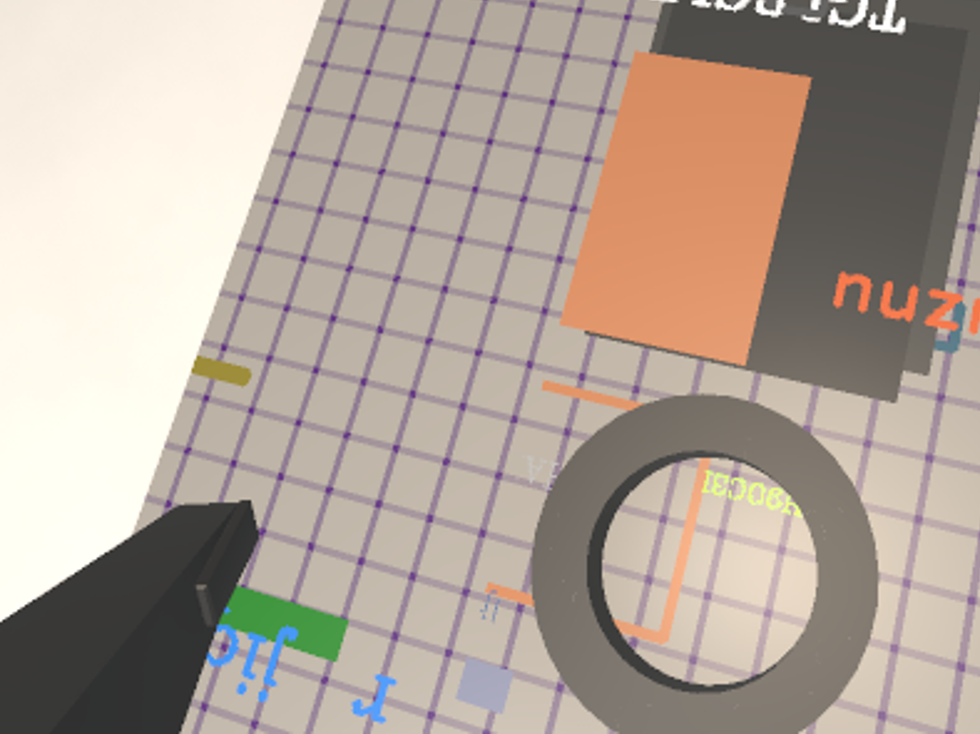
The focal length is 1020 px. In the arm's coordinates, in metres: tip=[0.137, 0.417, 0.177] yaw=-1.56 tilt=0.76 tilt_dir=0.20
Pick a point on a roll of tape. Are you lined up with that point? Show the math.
Roll of tape: at (588, 613)
Going straight down, the gripper lands at: (770, 544)
Offset right in the image ≈ -0.060 m
Offset up in the image ≈ -0.021 m
Image right, in the arm's axes = (cos(yaw), sin(yaw)) = (cos(-1.56), sin(-1.56)) = (0.011, -1.000)
Image up, in the arm's axes = (-sin(yaw), cos(yaw)) = (1.000, 0.011)
Move = offset right * image right + offset up * image up = -0.060 * (0.011, -1.000) + (-0.021) * (1.000, 0.011) = (-0.022, 0.060) m
Goal = tip + move = (0.137, 0.417) + (-0.022, 0.060) = (0.115, 0.477) m
Length of the move = sqrt((-0.022)^2 + 0.060^2) = 0.064 m
Lined up (within 0.02 m)? 0.064 >= 0.02, so no
